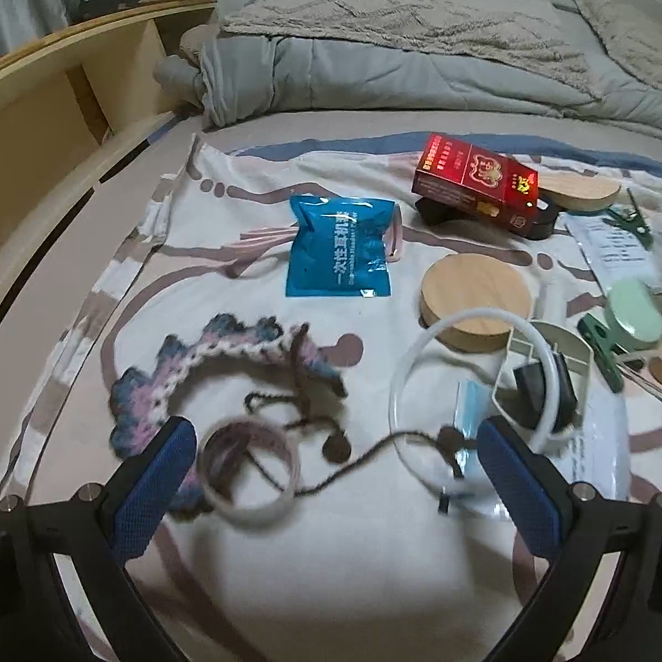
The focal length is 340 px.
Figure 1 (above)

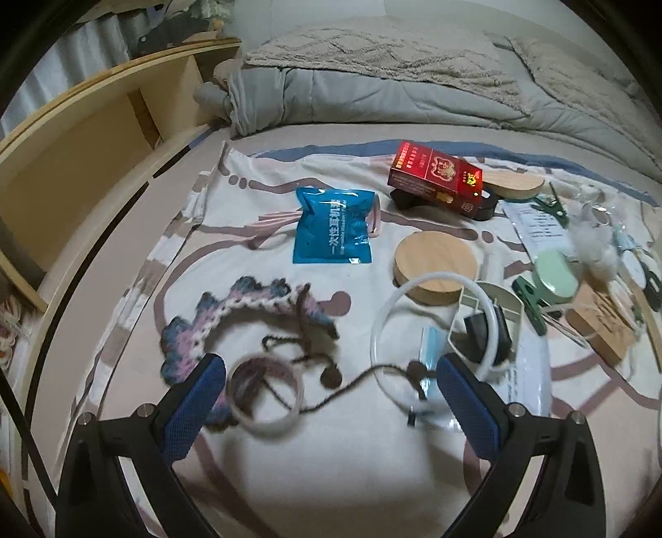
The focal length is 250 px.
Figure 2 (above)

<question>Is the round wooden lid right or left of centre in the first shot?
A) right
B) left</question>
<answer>A</answer>
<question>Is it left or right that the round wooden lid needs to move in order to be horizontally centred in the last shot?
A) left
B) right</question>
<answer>A</answer>
